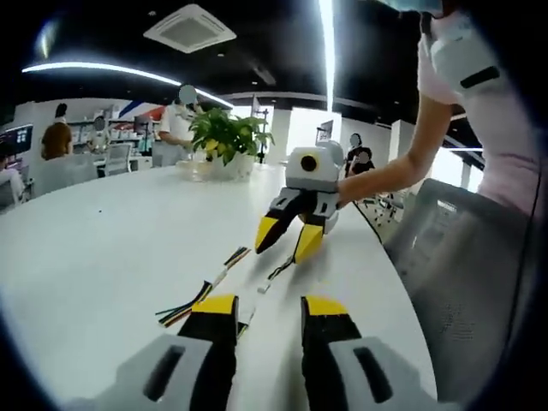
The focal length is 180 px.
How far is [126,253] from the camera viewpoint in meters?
0.181

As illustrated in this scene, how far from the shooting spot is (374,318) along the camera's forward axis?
5.58 inches

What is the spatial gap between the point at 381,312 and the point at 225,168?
73.7 centimetres

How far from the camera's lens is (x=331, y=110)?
4787 mm

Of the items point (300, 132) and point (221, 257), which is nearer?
point (221, 257)

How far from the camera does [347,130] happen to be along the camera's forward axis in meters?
4.841

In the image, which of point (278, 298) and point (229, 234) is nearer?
point (278, 298)

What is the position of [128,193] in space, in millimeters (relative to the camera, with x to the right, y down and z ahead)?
(-460, -62, 434)

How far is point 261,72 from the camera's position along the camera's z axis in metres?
3.477

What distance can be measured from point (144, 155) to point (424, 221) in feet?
15.097

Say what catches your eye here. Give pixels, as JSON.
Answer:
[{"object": "white table", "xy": [94, 257]}]

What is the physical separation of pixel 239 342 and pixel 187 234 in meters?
0.204

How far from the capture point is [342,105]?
4.620 meters

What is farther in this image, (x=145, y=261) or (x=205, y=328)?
(x=145, y=261)

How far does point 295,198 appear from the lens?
0.826ft

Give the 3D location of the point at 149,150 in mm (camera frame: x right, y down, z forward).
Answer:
(-2878, -1452, 3302)

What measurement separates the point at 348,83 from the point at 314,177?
447.8 cm

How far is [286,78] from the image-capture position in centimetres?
365.3
